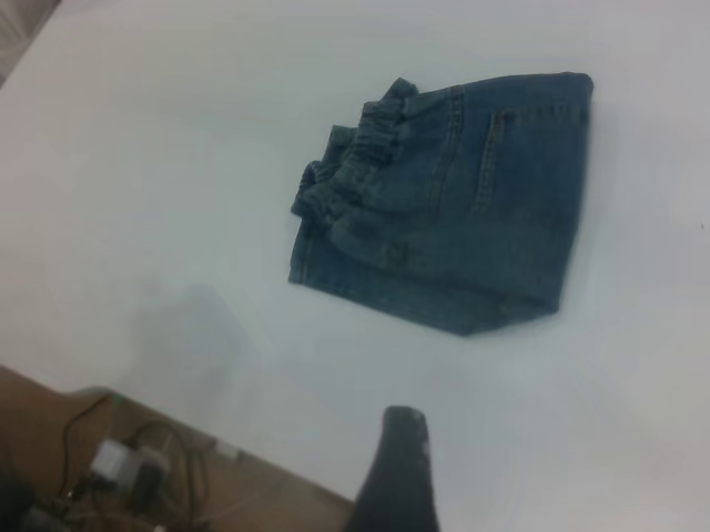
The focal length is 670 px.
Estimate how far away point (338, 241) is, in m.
0.645
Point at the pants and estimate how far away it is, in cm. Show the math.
Position in the image: (455, 198)
Edge pixels: (299, 184), (580, 209)
Size in the image = √((580 − 299)² + (209 − 184)²) = 282 px
True size ≈ 29.0 cm
Depth = focal length × true size ÷ size in the image = 670 × 29.0 ÷ 282 = 68.9 cm
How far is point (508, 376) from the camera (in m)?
0.576
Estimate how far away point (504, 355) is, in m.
0.585
